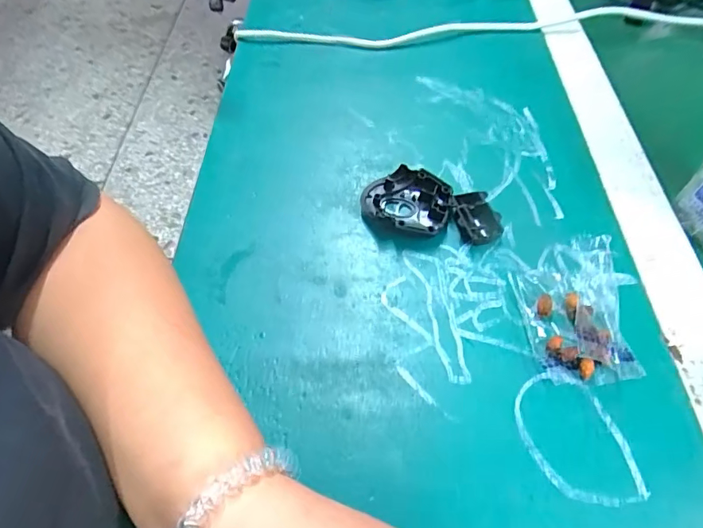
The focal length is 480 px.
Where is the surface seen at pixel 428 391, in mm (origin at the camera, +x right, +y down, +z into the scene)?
(42, 69, 259)

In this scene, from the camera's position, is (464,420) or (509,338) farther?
(509,338)

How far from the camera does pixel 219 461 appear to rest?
0.174 meters

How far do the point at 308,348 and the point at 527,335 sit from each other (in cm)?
12.7

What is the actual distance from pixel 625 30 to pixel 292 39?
1.098 ft

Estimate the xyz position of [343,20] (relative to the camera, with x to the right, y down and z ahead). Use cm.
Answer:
(-1.0, -28.2, 55.2)

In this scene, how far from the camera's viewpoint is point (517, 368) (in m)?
0.264

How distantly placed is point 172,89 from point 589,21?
1640mm

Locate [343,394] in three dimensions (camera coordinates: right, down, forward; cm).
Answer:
(-0.5, 7.2, 26.2)

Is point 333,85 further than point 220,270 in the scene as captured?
Yes

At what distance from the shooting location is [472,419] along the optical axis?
249mm

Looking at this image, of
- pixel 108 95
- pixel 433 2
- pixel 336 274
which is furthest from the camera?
pixel 108 95

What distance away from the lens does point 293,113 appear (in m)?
0.408

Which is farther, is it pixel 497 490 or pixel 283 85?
pixel 283 85

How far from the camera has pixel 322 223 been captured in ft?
1.098

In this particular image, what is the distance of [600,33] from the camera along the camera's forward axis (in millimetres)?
479

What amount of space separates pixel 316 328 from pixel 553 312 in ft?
0.458

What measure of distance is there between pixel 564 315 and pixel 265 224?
202 millimetres

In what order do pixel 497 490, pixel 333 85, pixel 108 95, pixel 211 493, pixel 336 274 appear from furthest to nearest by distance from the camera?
pixel 108 95, pixel 333 85, pixel 336 274, pixel 497 490, pixel 211 493

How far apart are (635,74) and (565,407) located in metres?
0.401

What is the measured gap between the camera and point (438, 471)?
0.236 m

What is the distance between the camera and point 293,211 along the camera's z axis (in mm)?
338

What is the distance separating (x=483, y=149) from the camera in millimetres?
377
